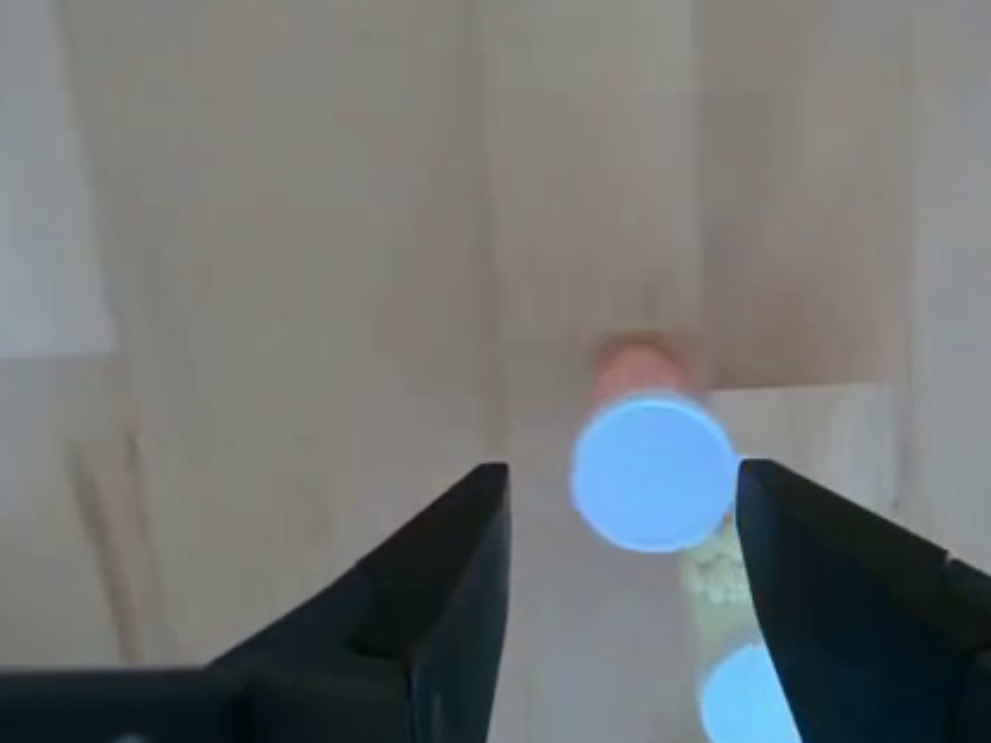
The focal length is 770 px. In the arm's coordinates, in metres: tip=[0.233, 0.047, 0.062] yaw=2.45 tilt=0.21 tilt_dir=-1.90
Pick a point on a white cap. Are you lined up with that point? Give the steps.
White cap: pixel (655, 469)
Going straight down, the gripper lands at: (633, 489)
Offset right in the image ≈ 0.003 m
Offset up in the image ≈ 0.003 m
Image right, in the arm's axes = (cos(yaw), sin(yaw)) = (cos(2.45), sin(2.45)) = (-0.770, 0.638)
Image up, in the arm's axes = (-sin(yaw), cos(yaw)) = (-0.638, -0.770)
Move = offset right × image right + offset up × image up = 0.003 × (-0.770, 0.638) + 0.003 × (-0.638, -0.770) = (-0.004, 0.000) m
Target = tip + move = (0.233, 0.047) + (-0.004, 0.000) = (0.229, 0.047) m
Length of the move = √((-0.004)² + 0.000²) = 0.004 m
Lined up (within 0.02 m)? 0.004 < 0.02, so yes
